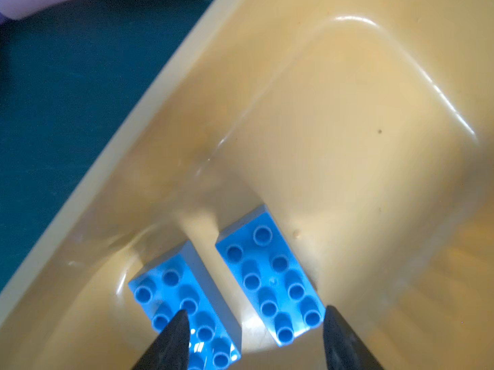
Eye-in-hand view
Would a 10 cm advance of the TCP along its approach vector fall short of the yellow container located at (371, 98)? No.
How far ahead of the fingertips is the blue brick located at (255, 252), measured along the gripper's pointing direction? I'd say 2.7 cm.
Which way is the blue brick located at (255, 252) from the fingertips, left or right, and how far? Estimate: 0.1 cm to the right.
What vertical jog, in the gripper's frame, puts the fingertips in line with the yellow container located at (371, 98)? Go 7.2 cm up.
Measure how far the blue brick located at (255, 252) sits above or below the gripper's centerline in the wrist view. Nudge it 0.8 cm up.
